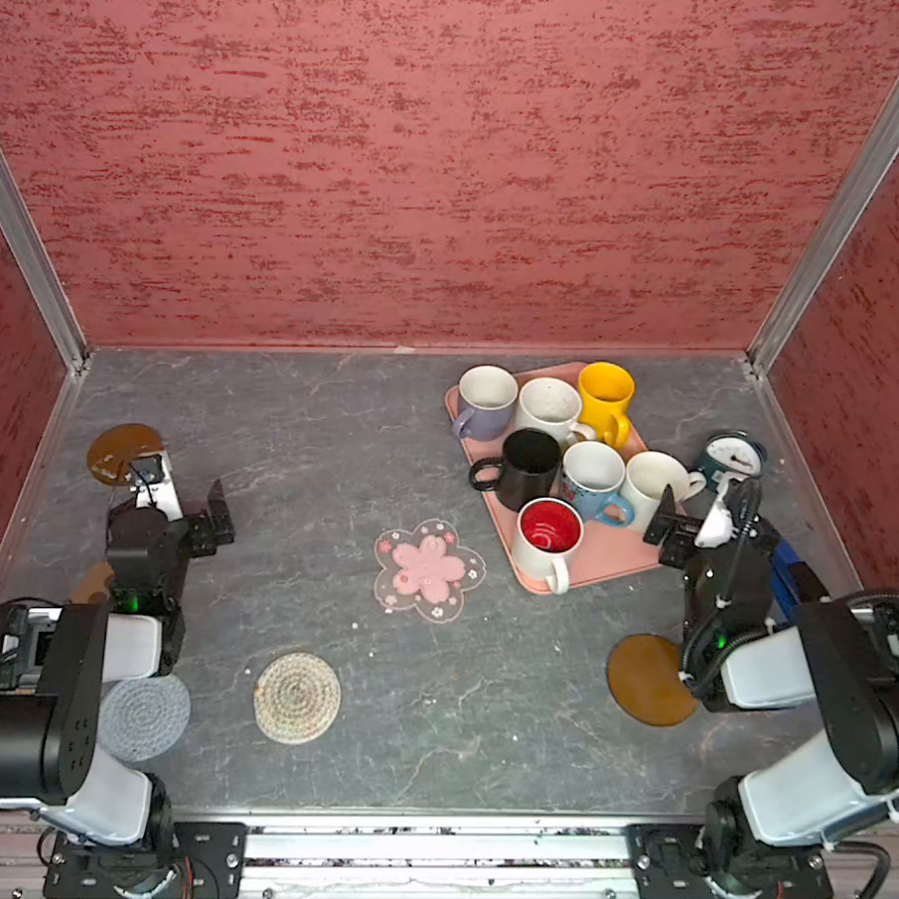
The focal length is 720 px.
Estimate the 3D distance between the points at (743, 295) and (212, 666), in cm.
99.1
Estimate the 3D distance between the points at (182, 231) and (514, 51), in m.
0.533
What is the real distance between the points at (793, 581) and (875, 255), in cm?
46.6
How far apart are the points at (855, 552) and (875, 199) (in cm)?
49.9
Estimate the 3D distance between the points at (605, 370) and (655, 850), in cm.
62.8
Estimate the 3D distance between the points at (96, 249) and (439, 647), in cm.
78.4
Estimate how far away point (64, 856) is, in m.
0.759
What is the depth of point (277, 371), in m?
1.220
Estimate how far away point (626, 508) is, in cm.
95.3
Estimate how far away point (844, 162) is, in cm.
99.8
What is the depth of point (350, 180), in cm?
100.8
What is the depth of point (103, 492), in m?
1.068
